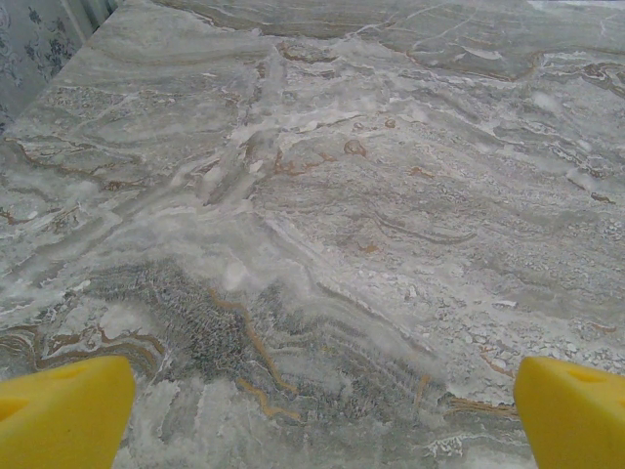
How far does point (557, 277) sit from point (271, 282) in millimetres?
134

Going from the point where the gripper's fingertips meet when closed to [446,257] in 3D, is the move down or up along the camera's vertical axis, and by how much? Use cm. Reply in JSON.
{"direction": "up", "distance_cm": 2.4}

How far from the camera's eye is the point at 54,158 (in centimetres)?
24.0

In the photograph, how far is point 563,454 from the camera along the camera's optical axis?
0.075 metres

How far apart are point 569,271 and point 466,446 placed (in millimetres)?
98

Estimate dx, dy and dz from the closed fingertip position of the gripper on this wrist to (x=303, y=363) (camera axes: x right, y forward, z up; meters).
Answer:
(-0.007, 0.064, -0.018)

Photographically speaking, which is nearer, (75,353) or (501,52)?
(75,353)

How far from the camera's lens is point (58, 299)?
0.179 m

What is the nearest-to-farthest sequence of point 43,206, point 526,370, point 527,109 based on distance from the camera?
point 526,370 < point 43,206 < point 527,109

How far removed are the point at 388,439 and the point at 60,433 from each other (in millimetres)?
108

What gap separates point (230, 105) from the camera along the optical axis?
0.879 ft

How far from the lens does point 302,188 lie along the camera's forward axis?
0.217m

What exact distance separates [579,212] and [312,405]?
0.169m

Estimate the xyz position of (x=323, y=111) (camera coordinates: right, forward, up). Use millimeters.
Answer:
(4, 260, 84)

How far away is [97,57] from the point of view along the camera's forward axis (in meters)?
0.316

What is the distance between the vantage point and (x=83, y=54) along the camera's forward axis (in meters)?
0.319

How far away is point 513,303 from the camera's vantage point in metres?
0.171

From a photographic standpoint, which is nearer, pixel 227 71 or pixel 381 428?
pixel 381 428

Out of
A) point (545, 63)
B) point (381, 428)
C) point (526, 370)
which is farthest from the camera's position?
point (545, 63)

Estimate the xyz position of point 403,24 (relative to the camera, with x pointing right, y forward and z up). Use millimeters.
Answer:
(76, 334, 185)

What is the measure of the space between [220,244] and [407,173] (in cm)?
11.3

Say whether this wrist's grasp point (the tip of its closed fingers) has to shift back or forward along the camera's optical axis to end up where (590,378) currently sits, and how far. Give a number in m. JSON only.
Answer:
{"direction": "back", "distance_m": 0.017}

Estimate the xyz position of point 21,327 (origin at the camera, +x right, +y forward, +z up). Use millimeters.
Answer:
(-133, 171, -42)

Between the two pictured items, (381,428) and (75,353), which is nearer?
(381,428)

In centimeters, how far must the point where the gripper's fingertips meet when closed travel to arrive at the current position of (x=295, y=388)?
6.4

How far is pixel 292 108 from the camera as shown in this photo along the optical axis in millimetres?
263
